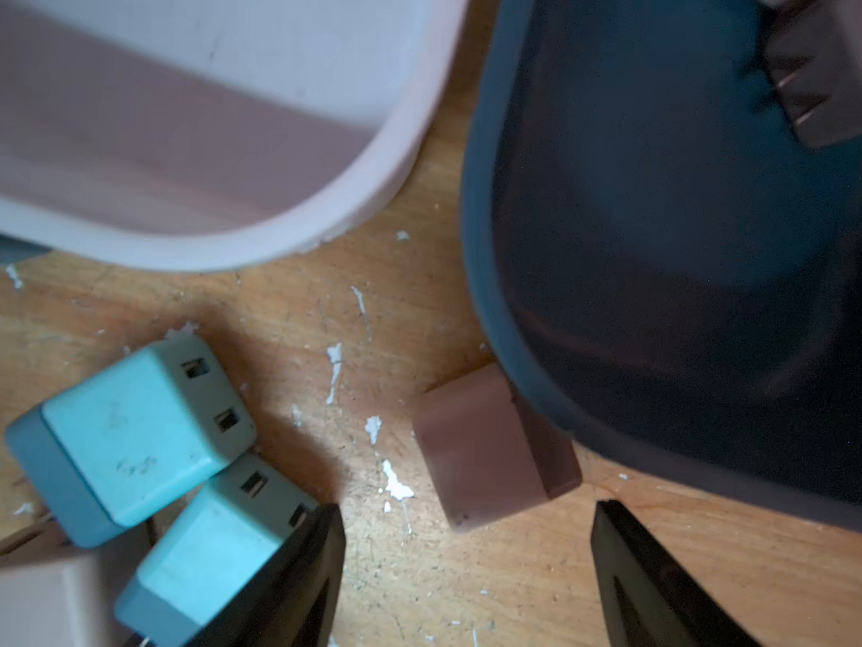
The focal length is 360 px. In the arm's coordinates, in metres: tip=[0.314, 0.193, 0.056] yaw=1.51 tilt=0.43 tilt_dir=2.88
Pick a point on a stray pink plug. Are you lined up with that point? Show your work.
Stray pink plug: at (482, 453)
Spot straight below the gripper: (465, 490)
Gap right in the picture ≈ 0.004 m
Gap up in the picture ≈ 0.011 m
Picture right, in the arm's axes = (cos(yaw), sin(yaw)) = (cos(1.51), sin(1.51)) = (0.061, 0.998)
Picture up, in the arm's axes = (-sin(yaw), cos(yaw)) = (-0.998, 0.061)
Move = gap right * picture right + gap up * picture up = 0.004 * (0.061, 0.998) + 0.011 * (-0.998, 0.061) = (-0.011, 0.005) m
New position = tip + move = (0.314, 0.193) + (-0.011, 0.005) = (0.303, 0.198) m
Length of the move = sqrt((-0.011)^2 + 0.005^2) = 0.012 m
Lined up (within 0.02 m)? 0.012 < 0.02, so yes
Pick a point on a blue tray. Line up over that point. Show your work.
Blue tray: at (660, 252)
Spot straight below the gripper: (465, 490)
Gap right in the picture ≈ 0.074 m
Gap up in the picture ≈ 0.072 m
Picture right, in the arm's axes = (cos(yaw), sin(yaw)) = (cos(1.51), sin(1.51)) = (0.061, 0.998)
Picture up, in the arm's axes = (-sin(yaw), cos(yaw)) = (-0.998, 0.061)
Move = gap right * picture right + gap up * picture up = 0.074 * (0.061, 0.998) + 0.072 * (-0.998, 0.061) = (-0.067, 0.078) m
New position = tip + move = (0.314, 0.193) + (-0.067, 0.078) = (0.247, 0.271) m
Length of the move = sqrt((-0.067)^2 + 0.078^2) = 0.103 m
Lined up before moving (within 0.02 m)? 0.103 >= 0.02, so no
